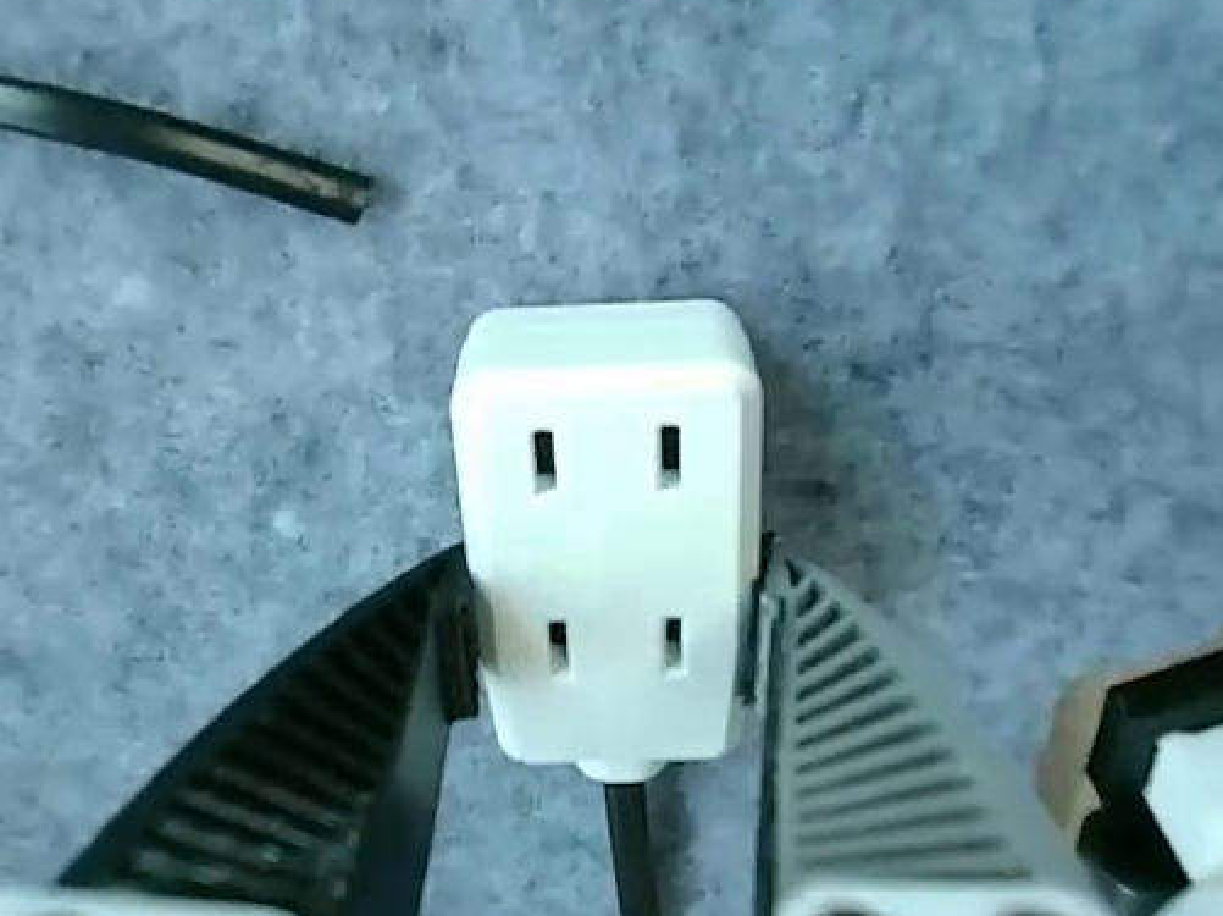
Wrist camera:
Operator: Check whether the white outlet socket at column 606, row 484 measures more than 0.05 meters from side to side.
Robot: No
